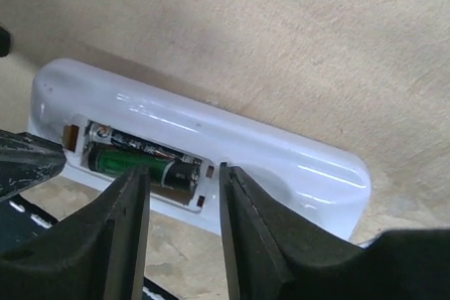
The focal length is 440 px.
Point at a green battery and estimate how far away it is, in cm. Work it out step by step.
Position in the image: (174, 173)
Edge pixels: (89, 156), (197, 179)
Size in the image = sqrt((197 - 89)^2 + (179 - 156)^2) = 110 px
Real size: about 4.2 cm
Depth = focal length * real size / size in the image = 440 * 4.2 / 110 = 16.8 cm
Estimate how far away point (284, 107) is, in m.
0.165
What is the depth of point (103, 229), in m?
0.087
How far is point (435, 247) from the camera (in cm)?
3.3
